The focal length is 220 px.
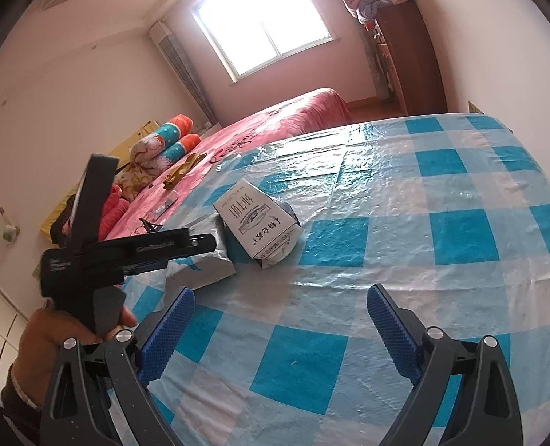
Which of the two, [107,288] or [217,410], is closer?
[217,410]

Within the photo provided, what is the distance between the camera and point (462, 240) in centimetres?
12.8

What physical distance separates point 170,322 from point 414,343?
9.9 cm

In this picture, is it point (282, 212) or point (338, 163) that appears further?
point (338, 163)

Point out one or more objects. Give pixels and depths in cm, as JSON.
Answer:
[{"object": "wet-wipe pack", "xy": [205, 269], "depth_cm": 21.9}, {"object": "carton", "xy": [256, 222], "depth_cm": 22.0}]

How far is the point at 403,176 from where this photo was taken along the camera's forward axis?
0.694 ft

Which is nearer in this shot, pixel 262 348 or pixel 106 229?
pixel 262 348

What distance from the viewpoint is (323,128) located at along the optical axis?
3.695 ft

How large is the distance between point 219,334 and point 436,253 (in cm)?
18.8

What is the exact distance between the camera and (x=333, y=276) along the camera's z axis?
0.17m

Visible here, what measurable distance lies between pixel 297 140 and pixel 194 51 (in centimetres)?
313.6

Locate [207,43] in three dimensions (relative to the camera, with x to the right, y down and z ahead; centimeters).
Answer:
(-92.7, -239.6, 217.3)

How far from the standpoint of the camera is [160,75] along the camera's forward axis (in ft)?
7.77

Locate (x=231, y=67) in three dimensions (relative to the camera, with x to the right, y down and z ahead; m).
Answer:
(-0.604, -2.087, 2.443)

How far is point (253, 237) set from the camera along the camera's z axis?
0.21 meters

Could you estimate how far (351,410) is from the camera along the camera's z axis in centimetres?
8.9

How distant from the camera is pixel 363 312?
0.442 feet

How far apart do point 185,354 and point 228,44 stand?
3270mm
